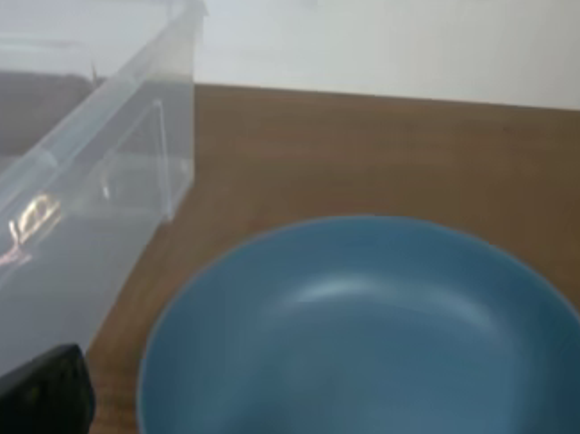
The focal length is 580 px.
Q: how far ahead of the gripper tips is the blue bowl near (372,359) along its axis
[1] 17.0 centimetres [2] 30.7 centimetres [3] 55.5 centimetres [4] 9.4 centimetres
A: [1]
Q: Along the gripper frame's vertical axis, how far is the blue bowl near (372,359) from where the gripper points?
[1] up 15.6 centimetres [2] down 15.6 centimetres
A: [2]
